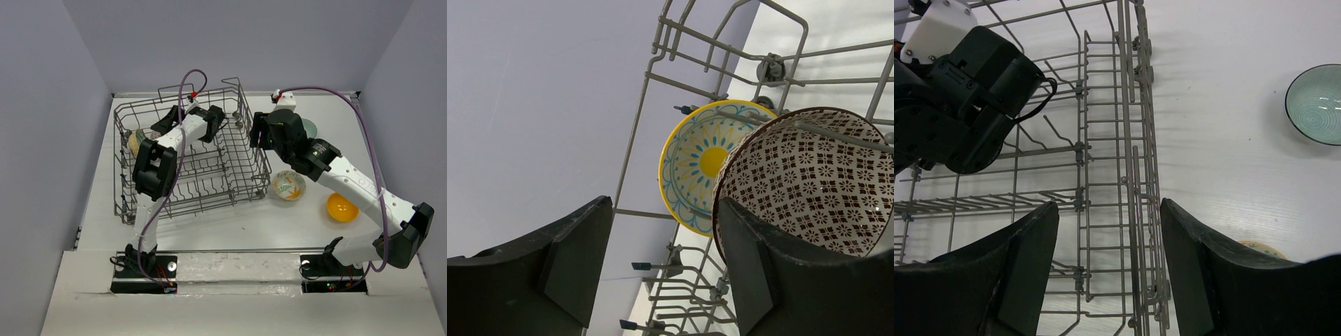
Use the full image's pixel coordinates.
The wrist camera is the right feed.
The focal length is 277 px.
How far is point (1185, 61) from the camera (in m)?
0.461
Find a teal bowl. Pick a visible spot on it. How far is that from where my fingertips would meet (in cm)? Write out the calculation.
Where the fingertips would meet: pixel (1109, 205), depth ≈ 14.9 cm
Teal bowl: pixel (1316, 103), depth ≈ 38.0 cm
Forward = object depth - fingertip depth = 38.0 - 14.9 = 23.1 cm
Right of the fingertips ≈ 28.1 cm
Down from the fingertips ≈ -11.2 cm
Distance = sqrt(forward^2 + right^2 + down^2) = sqrt(23.1^2 + 28.1^2 + (-11.2)^2) = 38.1 cm
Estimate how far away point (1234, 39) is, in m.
0.452
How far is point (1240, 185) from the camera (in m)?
0.398
